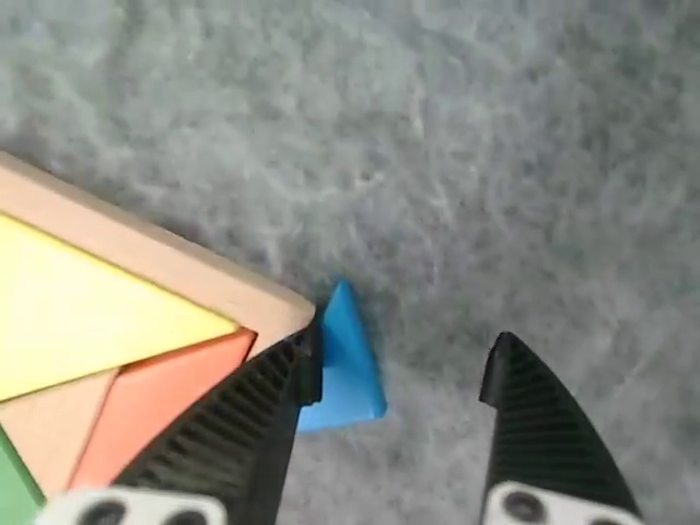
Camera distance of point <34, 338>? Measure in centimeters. 11.6 centimeters
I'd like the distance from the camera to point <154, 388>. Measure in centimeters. 11.9 centimeters
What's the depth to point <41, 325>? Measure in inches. 4.5 inches
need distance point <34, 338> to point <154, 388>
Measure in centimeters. 3.0 centimeters
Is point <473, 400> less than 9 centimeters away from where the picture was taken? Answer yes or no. No
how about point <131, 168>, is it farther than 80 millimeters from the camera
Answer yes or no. Yes
